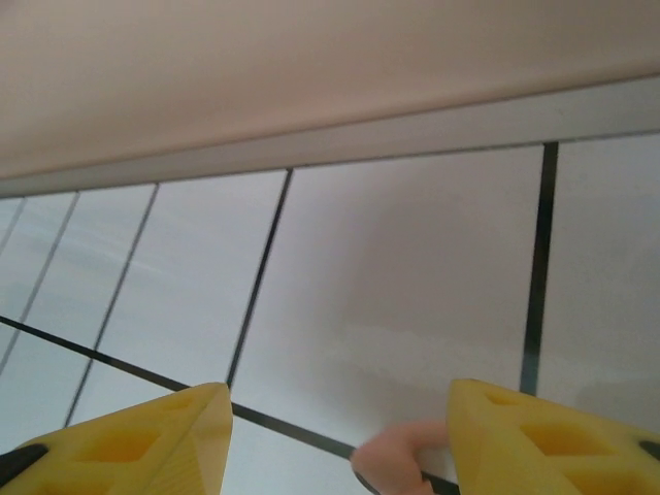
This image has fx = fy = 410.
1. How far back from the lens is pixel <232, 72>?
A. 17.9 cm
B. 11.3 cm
A
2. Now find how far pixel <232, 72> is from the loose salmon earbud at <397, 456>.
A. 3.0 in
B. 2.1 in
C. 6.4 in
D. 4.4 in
C
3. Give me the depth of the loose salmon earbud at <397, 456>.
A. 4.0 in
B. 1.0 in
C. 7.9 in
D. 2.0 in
A
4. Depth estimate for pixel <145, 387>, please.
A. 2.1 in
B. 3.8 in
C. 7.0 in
C
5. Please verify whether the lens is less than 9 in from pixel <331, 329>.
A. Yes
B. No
A
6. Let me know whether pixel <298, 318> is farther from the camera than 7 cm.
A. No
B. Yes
B
